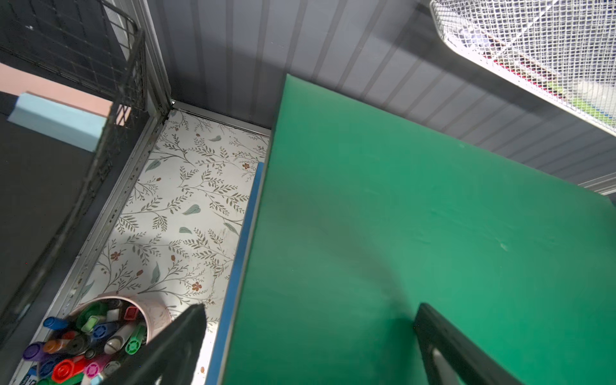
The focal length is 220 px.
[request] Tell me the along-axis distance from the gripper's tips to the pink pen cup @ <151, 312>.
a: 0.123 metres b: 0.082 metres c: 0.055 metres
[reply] a
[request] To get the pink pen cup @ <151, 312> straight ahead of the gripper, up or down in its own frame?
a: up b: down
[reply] b
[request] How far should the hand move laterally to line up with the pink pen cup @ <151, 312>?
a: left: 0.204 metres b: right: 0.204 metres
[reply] a
